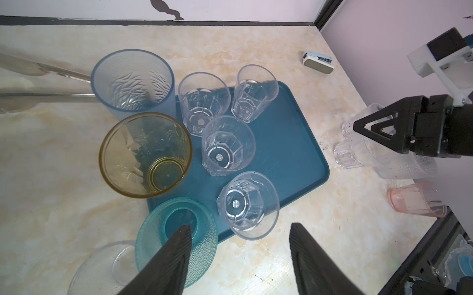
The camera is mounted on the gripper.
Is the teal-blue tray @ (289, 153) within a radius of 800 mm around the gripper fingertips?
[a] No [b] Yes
b
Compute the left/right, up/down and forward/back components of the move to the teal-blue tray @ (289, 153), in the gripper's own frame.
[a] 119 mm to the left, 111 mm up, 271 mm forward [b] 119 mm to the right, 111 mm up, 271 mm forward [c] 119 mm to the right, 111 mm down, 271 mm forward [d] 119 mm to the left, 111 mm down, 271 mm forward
c
